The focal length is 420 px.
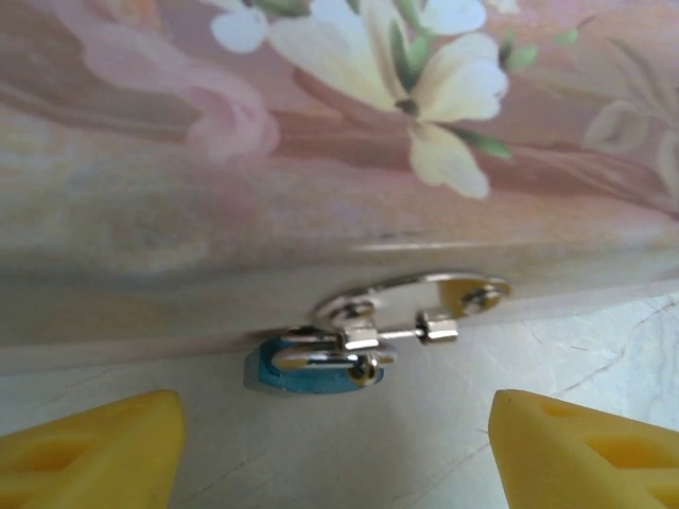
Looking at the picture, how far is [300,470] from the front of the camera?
0.346ft

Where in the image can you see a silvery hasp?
(408, 302)

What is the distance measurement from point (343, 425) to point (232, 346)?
3.7 cm

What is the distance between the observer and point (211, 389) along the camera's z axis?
10.6 centimetres

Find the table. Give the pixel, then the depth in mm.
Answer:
(424, 425), 118 mm

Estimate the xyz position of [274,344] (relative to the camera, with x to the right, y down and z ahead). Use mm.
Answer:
(-14, 21, 100)

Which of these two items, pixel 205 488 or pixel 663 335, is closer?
pixel 205 488

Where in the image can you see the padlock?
[309, 367]

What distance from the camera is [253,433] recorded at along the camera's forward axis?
0.105 metres

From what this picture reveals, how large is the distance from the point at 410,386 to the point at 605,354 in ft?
0.247

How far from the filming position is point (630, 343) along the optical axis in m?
0.147

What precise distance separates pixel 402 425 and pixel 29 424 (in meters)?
0.092

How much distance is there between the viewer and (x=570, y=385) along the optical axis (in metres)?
0.135

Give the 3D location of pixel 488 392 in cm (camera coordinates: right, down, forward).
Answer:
(4.7, 4.2, 12.6)

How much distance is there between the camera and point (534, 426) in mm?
75

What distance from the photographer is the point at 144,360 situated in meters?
0.102

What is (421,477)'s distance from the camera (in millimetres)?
113

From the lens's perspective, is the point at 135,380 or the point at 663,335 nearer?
the point at 135,380

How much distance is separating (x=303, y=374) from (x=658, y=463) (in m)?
0.069

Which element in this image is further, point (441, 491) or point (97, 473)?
point (441, 491)
